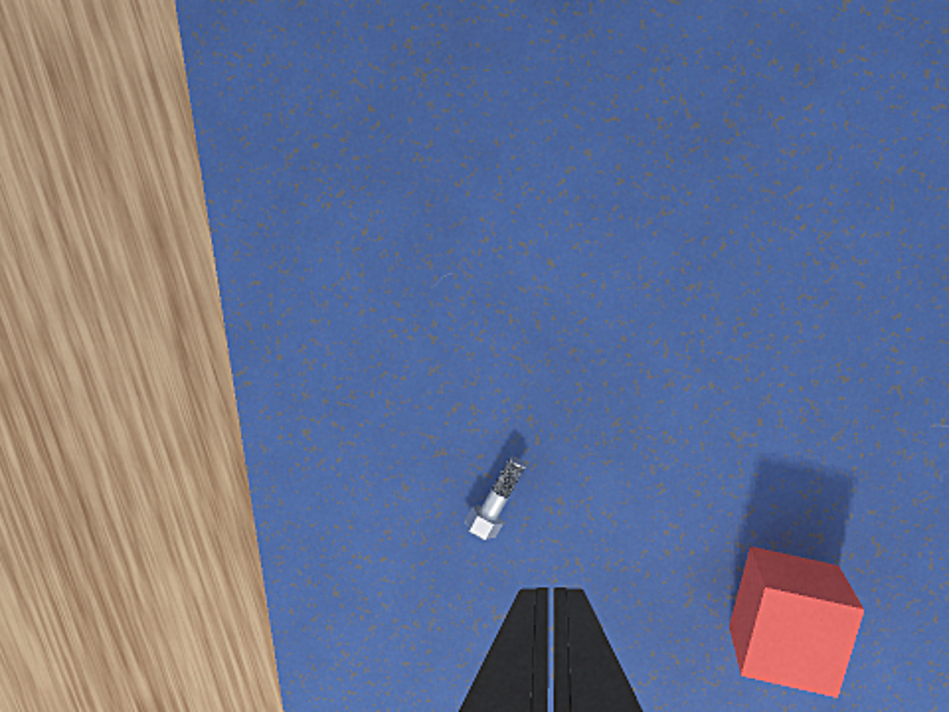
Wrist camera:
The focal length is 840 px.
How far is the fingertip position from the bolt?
98 mm
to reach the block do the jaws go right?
yes
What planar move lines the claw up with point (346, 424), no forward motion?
left 63 mm and up 5 mm
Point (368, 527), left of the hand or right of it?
left
